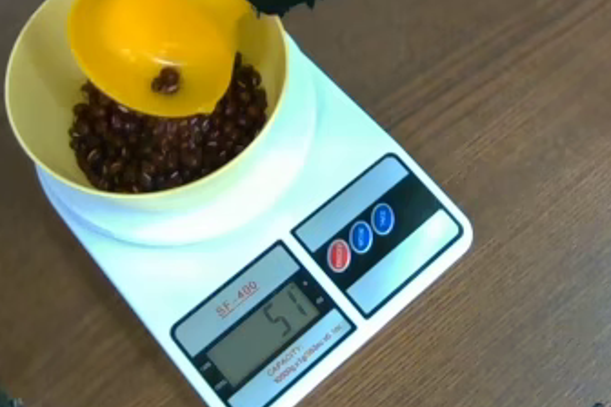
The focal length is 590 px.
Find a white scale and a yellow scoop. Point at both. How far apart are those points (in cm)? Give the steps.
White scale: at (260, 278), depth ≈ 27.9 cm
Yellow scoop: at (151, 24), depth ≈ 22.9 cm
Difference across the image ≈ 11.0 cm
Depth difference = 27.9 - 22.9 = 5.0 cm
Distance = √(difference across the image² + depth difference²) = √(11.0² + 5.0²) = 12.1 cm
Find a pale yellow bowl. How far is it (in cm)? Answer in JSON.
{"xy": [42, 77], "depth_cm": 26.3}
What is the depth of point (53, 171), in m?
0.234
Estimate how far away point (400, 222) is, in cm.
29.1
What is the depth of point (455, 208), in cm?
29.5
